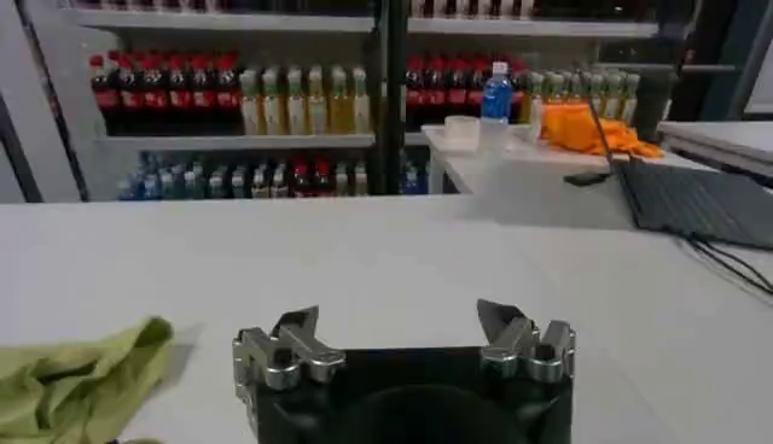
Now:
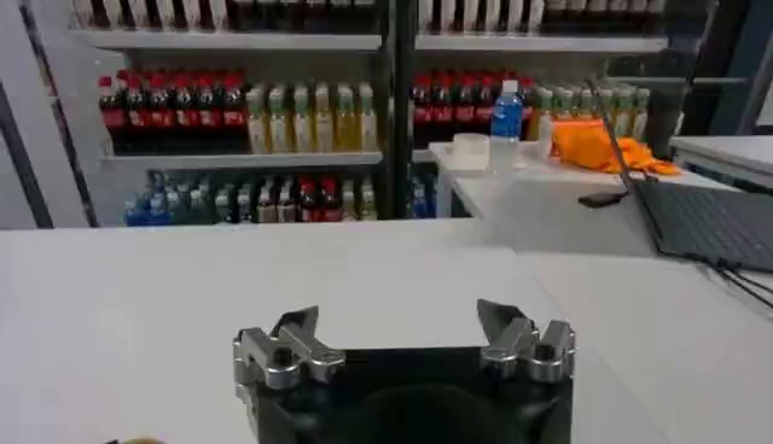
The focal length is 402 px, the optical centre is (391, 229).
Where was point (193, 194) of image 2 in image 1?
[187, 176]
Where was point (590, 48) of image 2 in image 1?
[581, 33]
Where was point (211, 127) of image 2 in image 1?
[205, 108]
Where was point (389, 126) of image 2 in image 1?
[382, 108]
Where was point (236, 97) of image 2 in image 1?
[229, 78]
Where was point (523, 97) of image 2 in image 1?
[514, 80]
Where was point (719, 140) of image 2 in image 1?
[707, 126]
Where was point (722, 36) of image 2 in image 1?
[714, 24]
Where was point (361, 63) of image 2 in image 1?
[354, 45]
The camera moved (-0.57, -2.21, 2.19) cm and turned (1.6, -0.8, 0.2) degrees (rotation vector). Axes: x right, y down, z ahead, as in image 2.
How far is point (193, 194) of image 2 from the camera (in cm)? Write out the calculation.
Match in image 1: (187, 176)
Lens distortion: small
Corrected for the turn = (187, 176) rotated by (-1.6, 0.8, -0.2) degrees = (194, 188)
Shift in y = 188 - 194 = -6 px, too small to triangulate
Estimated depth ≈ 133.9 cm
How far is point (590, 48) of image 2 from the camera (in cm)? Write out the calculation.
Match in image 1: (581, 33)
Lens distortion: small
Corrected for the turn = (581, 33) rotated by (-1.6, 0.8, -0.2) degrees = (585, 45)
Shift in x = 585 - 590 = -5 px, too small to triangulate
Estimated depth ≈ 133.3 cm
